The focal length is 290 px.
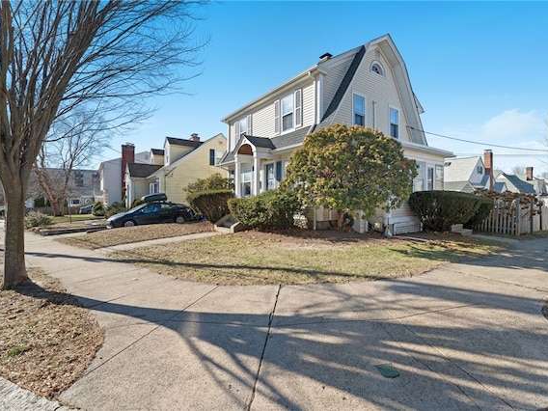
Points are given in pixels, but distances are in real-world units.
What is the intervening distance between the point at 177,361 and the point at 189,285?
241cm

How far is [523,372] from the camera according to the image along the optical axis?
2.57 meters

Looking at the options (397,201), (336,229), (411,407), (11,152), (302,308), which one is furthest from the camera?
(336,229)

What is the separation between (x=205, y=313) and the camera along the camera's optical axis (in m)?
3.88

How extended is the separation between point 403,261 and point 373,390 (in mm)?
4854

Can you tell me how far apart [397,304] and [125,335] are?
141 inches

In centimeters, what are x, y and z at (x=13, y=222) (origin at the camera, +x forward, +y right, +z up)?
(505, -459, -29)

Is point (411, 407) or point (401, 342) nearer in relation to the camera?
point (411, 407)

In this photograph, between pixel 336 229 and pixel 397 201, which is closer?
pixel 397 201

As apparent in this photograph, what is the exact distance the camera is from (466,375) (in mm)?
2526

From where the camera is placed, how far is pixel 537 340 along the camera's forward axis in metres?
3.14

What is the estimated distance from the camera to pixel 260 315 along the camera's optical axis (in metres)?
3.80

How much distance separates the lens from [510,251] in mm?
8242

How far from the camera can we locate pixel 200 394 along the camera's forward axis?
233 cm

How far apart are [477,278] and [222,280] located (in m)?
4.78

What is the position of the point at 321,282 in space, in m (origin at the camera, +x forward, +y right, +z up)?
(5.11, 0.85, -1.36)

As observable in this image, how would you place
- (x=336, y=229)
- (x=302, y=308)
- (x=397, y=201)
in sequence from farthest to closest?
(x=336, y=229) → (x=397, y=201) → (x=302, y=308)

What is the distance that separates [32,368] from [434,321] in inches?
171

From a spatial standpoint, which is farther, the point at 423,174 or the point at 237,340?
the point at 423,174

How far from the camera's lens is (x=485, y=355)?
2838 mm

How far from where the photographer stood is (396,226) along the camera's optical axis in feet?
37.8

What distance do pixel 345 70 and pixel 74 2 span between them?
11489 millimetres

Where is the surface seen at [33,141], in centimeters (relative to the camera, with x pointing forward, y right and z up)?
(510, -428, 114)
